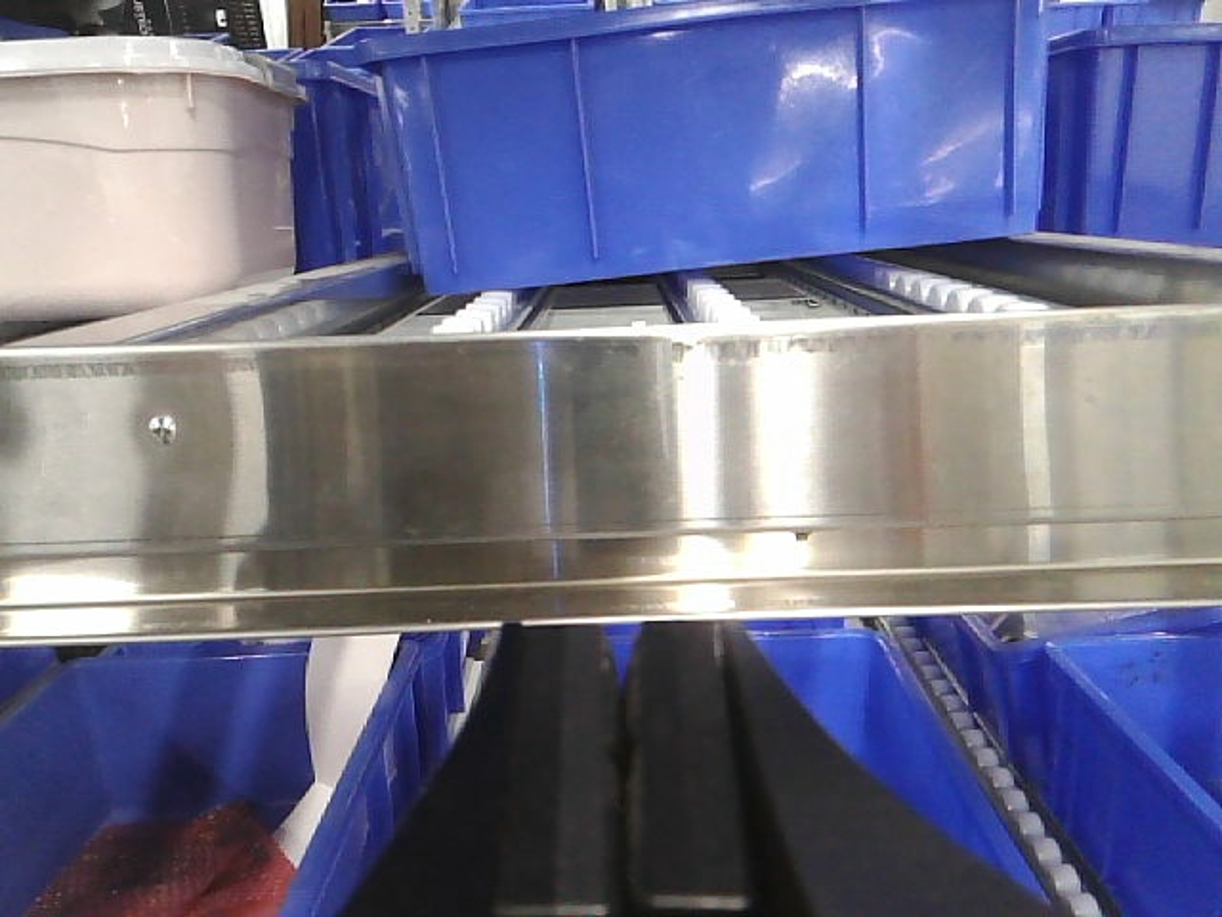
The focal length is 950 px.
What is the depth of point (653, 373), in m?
0.294
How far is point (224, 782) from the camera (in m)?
1.082
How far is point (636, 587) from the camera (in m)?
0.315
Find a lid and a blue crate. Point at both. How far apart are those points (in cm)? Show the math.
Lid: pixel (107, 52), depth ~ 50.8 cm
Blue crate: pixel (579, 148), depth ~ 64.4 cm
Offset in the image plane ~ 24.6 cm
Depth offset = 64.4 - 50.8 = 13.6 cm
Total distance = sqrt(offset in the image plane**2 + depth offset**2) = sqrt(24.6**2 + 13.6**2) = 28.1 cm
